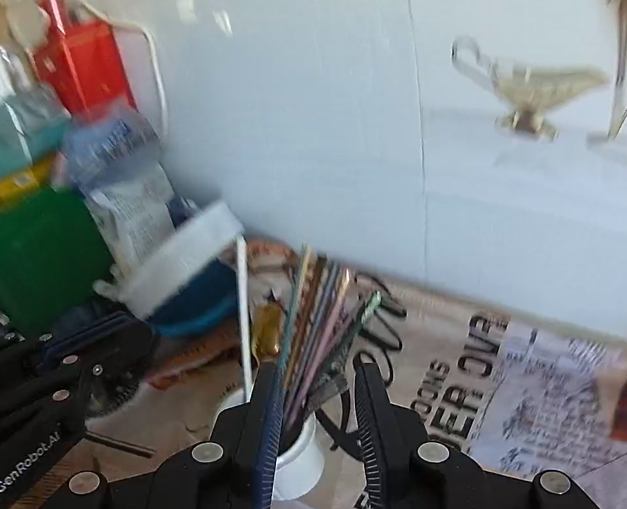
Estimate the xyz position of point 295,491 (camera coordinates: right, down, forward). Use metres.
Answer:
(-0.016, 0.216, 0.325)

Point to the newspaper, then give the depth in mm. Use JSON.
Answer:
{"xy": [541, 401], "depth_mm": 359}

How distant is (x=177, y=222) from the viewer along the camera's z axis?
0.504m

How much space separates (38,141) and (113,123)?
0.111 meters

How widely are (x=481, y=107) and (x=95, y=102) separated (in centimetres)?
48.4

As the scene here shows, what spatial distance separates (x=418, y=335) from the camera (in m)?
0.465

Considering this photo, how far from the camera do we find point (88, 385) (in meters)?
0.135

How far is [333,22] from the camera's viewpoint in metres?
0.327

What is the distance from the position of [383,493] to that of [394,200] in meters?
0.370

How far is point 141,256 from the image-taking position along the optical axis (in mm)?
436

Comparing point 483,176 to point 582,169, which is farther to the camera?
point 483,176

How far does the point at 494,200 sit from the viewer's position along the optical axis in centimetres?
35.3

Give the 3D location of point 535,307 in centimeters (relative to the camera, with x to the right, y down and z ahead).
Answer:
(24.3, 5.5, 39.1)

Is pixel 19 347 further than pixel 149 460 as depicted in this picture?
No

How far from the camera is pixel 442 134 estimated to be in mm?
345

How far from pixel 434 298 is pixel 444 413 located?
126 millimetres

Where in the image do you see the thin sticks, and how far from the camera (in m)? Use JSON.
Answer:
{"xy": [319, 316], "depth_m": 0.292}

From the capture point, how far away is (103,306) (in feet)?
1.632

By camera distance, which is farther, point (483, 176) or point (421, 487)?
point (483, 176)
